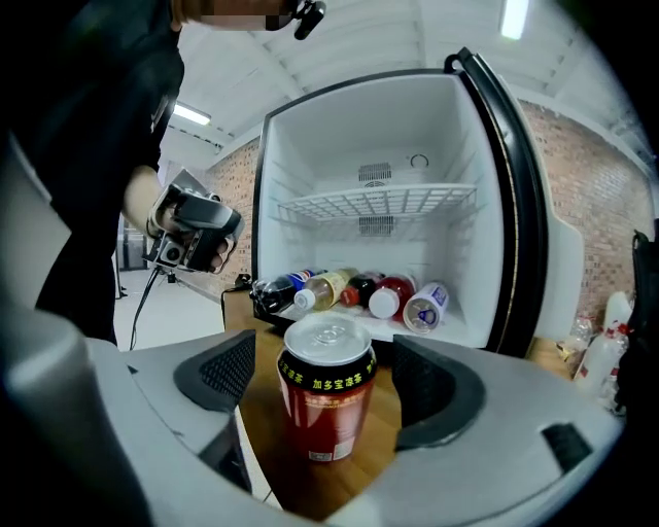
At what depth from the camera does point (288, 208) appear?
36.1 cm

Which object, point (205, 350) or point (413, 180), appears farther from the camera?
point (413, 180)

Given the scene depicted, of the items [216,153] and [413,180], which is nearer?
[413,180]

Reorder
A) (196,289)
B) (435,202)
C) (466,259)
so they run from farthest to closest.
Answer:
(196,289), (435,202), (466,259)

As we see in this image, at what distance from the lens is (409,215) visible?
363mm

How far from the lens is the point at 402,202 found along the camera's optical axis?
28.9 centimetres

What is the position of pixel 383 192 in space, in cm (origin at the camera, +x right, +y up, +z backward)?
(9.4, 12.0, -25.4)

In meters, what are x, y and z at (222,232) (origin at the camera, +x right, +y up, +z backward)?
(-0.121, 0.032, -0.154)

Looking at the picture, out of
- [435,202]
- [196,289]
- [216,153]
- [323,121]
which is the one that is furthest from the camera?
[196,289]

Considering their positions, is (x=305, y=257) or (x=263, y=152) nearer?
(x=263, y=152)

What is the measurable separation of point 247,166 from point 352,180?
2214mm

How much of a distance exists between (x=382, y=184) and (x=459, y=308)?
1.111 ft

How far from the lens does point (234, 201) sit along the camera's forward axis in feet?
6.60

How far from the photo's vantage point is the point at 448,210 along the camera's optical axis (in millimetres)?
304

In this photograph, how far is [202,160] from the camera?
2.12m

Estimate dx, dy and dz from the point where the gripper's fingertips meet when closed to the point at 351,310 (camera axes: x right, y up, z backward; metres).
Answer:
(0.047, -0.038, -0.172)

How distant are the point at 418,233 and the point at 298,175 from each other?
358 millimetres

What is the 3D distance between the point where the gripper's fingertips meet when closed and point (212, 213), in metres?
0.16

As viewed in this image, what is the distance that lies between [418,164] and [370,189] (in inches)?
8.97

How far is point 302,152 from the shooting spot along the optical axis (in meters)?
0.40

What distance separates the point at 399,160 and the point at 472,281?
0.35 metres

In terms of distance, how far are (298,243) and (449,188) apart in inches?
14.22

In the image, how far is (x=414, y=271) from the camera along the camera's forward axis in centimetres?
36.2

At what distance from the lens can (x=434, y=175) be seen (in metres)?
0.32

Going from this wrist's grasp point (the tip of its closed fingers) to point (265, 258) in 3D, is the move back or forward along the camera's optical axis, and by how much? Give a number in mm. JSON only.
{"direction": "forward", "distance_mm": 216}

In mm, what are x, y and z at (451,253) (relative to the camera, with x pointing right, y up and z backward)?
(272, 16, -298)

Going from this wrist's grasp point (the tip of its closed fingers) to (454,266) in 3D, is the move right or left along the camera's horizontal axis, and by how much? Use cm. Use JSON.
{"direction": "right", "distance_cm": 26.8}
